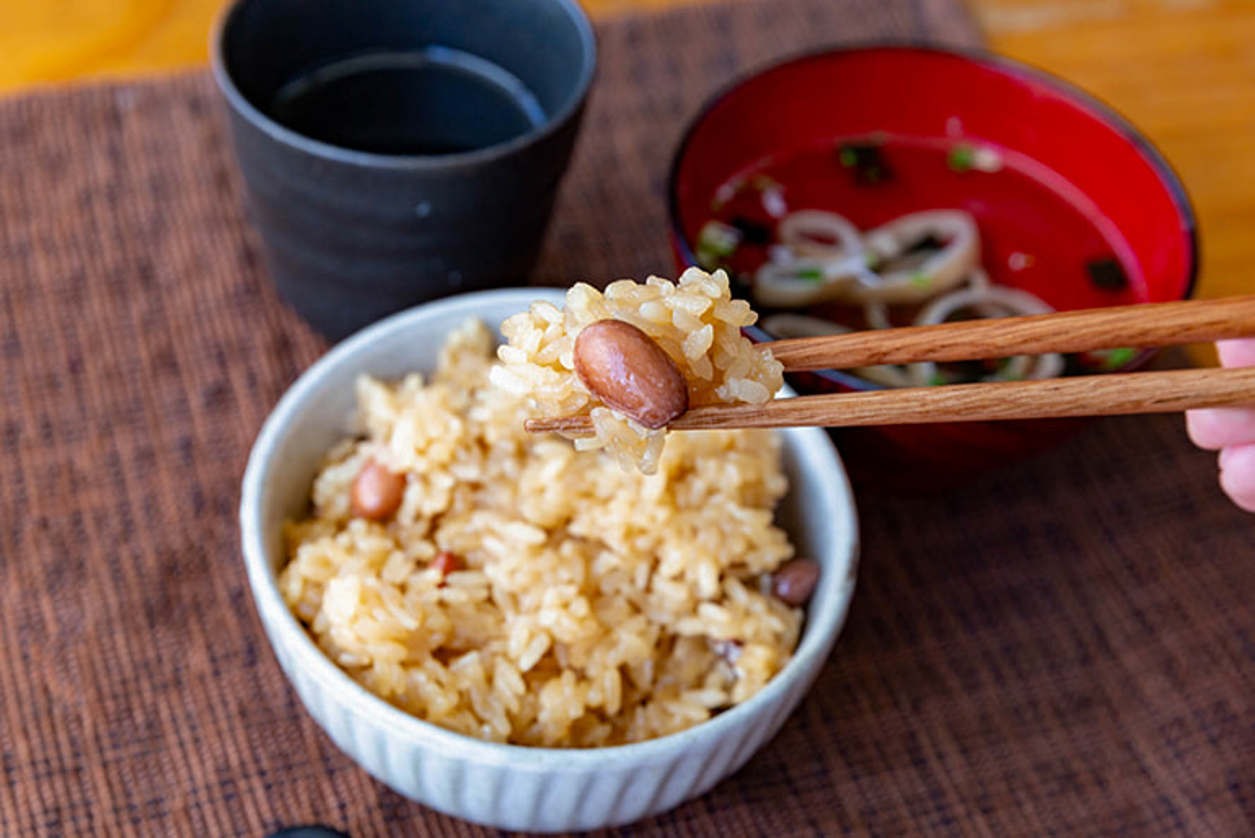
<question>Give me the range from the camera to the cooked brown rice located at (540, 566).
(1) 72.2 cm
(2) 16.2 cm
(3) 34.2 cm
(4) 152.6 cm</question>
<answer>3</answer>
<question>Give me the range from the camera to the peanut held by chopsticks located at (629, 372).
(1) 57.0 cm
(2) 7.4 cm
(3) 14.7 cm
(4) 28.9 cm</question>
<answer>4</answer>
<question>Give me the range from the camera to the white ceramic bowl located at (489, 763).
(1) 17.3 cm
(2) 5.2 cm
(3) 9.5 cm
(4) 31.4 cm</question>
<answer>4</answer>
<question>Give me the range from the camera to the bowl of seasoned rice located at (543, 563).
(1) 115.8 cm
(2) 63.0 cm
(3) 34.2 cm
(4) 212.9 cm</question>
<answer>3</answer>
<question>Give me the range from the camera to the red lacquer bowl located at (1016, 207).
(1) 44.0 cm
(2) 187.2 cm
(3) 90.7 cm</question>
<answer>1</answer>
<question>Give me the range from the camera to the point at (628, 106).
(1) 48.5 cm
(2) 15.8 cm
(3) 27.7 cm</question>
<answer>1</answer>
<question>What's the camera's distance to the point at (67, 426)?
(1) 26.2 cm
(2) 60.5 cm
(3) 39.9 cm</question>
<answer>3</answer>
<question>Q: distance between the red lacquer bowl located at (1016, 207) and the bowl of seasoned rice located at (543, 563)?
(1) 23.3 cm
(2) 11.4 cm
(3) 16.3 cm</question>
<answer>3</answer>
